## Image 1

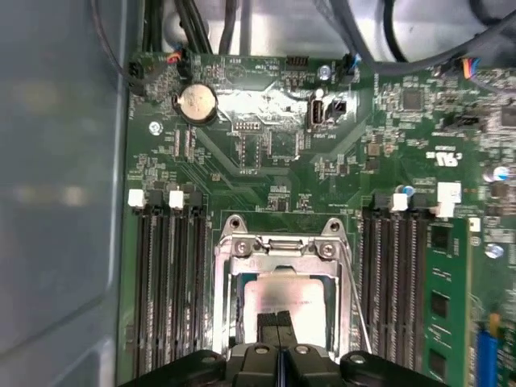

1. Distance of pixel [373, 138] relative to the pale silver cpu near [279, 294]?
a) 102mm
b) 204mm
a
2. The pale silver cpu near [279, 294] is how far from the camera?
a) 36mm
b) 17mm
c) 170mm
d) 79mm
c
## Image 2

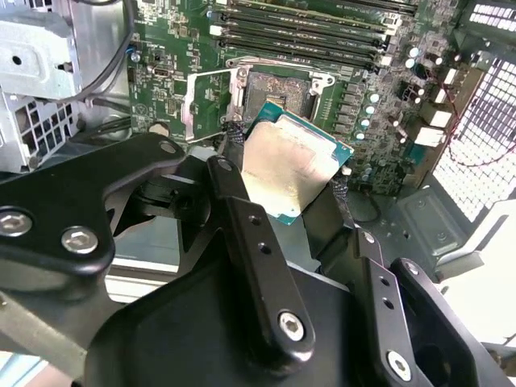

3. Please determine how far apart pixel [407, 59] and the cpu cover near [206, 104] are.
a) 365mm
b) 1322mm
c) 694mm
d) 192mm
d
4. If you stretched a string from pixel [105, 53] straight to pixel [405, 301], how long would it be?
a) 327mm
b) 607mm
a
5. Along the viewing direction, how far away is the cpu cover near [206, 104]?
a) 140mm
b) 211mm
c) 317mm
c
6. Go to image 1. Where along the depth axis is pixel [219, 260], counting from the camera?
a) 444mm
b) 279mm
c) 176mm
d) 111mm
c
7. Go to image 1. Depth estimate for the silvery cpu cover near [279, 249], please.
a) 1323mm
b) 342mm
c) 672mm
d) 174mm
d
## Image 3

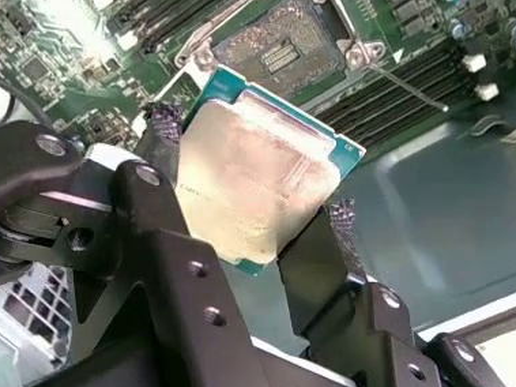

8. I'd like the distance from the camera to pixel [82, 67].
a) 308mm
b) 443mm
a
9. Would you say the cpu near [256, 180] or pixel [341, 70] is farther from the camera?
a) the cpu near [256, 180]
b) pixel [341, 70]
b
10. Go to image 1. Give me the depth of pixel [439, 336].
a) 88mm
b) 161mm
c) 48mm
b
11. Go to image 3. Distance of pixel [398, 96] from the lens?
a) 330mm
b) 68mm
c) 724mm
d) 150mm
a
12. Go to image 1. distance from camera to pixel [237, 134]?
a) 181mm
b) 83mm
a
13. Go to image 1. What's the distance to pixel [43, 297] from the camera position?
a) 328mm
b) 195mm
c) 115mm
c
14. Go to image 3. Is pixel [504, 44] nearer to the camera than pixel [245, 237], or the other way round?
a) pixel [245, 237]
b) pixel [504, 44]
a
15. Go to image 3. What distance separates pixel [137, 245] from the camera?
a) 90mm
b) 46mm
a
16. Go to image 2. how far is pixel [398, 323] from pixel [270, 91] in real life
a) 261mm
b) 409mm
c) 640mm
a
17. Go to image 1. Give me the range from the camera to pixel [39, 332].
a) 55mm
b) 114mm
b
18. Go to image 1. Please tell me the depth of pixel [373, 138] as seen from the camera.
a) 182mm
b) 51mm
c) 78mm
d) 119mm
a
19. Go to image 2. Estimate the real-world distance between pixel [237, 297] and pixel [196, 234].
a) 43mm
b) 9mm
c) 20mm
a
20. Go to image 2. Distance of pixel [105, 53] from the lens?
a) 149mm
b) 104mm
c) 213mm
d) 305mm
d
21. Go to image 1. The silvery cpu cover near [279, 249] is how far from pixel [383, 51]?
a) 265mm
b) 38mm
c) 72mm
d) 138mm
d
